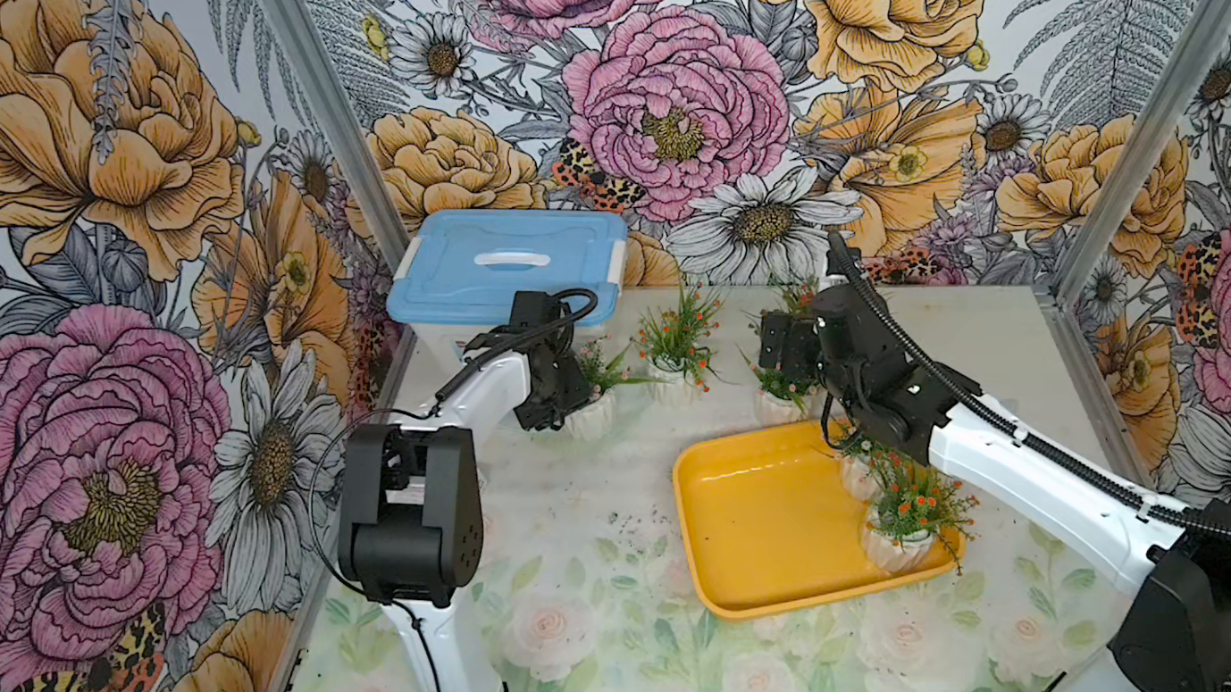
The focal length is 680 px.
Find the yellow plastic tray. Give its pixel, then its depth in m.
(769, 522), 0.947 m
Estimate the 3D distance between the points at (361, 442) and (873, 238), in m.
0.91
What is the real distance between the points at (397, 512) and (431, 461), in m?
0.06
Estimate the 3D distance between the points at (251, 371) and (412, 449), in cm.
42.6
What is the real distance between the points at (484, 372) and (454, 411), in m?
0.09
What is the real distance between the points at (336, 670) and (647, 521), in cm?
41.8
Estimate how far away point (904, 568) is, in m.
0.89
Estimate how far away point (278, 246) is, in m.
0.88
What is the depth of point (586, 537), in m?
0.94
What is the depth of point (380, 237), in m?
1.13
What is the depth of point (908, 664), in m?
0.83
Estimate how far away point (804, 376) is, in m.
0.75
